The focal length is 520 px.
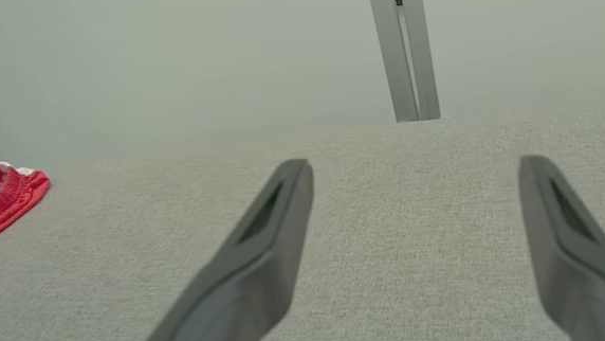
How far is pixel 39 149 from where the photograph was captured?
1.198m

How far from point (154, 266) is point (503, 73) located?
585 mm

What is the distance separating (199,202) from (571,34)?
22.41 inches

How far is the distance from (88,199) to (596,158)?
47.5cm

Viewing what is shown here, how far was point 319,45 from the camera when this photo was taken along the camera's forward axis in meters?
0.848

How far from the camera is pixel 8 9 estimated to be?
1.031 m

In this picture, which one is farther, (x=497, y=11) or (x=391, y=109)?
(x=391, y=109)

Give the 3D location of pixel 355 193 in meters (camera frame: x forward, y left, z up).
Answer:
(0.418, -0.044, -0.018)

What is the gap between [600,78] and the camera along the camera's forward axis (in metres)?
0.713

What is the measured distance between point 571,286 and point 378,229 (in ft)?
0.960

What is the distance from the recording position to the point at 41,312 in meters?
0.405

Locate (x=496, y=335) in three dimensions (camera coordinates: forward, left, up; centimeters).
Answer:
(26.2, -10.0, -8.5)

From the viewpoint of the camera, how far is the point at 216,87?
3.152ft

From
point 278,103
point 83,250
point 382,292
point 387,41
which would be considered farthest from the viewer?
point 278,103

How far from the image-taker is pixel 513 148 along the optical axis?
0.414 meters

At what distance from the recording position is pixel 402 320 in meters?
0.290

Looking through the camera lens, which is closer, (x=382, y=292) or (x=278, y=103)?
(x=382, y=292)

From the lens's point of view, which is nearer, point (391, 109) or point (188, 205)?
point (188, 205)

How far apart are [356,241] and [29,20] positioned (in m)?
0.912

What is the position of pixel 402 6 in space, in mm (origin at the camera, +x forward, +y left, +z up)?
(769, -153, 249)

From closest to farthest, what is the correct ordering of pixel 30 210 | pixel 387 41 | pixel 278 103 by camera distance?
1. pixel 30 210
2. pixel 387 41
3. pixel 278 103

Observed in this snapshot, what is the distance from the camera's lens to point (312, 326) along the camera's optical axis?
309 millimetres

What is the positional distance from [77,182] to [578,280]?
62.2 cm
